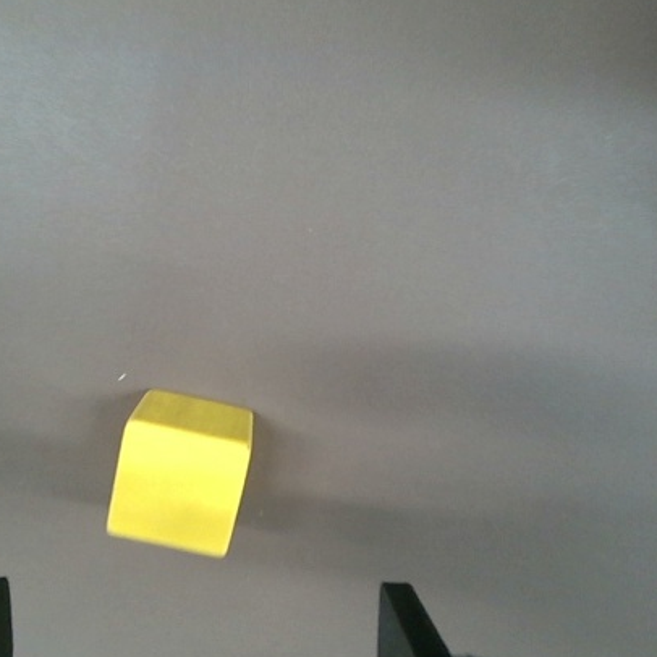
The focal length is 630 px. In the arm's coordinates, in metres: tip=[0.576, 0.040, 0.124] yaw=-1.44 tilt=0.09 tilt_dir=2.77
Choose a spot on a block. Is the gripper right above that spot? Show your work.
Block: pixel (182, 474)
Going straight down, the gripper lands at: (220, 485)
Error right in the image ≈ -0.015 m
Error up in the image ≈ 0.004 m
Image right, in the arm's axes = (cos(yaw), sin(yaw)) = (cos(-1.44), sin(-1.44)) = (0.130, -0.991)
Image up, in the arm's axes = (-sin(yaw), cos(yaw)) = (0.991, 0.130)
Move = error right * image right + error up * image up = -0.015 * (0.130, -0.991) + 0.004 * (0.991, 0.130) = (0.002, 0.015) m
Target = tip + move = (0.576, 0.040) + (0.002, 0.015) = (0.578, 0.055) m
Distance to move = sqrt(0.002^2 + 0.015^2) = 0.015 m
Lined up (within 0.02 m)? 0.015 < 0.02, so yes
